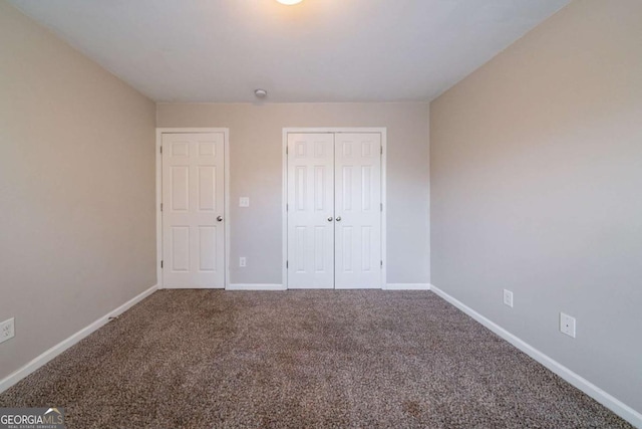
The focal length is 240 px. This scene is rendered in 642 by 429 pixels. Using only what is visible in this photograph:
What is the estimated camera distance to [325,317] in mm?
2367

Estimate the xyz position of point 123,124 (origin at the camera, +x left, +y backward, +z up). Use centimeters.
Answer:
(201, -250, 92)

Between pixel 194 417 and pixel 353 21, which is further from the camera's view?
pixel 353 21

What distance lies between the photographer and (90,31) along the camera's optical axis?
1.75 m

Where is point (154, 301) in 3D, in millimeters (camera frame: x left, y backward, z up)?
(1833, -2705, -964)

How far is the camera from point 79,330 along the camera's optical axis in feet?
6.46

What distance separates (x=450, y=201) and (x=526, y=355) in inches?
58.8

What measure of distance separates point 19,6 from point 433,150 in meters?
3.62

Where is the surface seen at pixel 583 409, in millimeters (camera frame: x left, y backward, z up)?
(-1401, -1309, -1040)

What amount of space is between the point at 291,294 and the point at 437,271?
1797 mm

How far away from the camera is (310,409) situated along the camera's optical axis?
129 cm

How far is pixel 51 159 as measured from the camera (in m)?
1.75

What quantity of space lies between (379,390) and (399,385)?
138mm

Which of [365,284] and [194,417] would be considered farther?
[365,284]

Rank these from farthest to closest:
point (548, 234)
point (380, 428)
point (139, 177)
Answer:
point (139, 177) → point (548, 234) → point (380, 428)

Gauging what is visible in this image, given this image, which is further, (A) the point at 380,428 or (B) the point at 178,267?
(B) the point at 178,267

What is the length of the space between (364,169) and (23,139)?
2910 millimetres

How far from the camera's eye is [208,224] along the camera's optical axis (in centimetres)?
311

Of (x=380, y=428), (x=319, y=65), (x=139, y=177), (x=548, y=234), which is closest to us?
(x=380, y=428)

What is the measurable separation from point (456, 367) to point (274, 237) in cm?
224

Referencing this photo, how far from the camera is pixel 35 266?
1635 millimetres

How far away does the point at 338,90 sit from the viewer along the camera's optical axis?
2.71 metres

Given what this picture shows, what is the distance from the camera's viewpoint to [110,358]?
173 cm
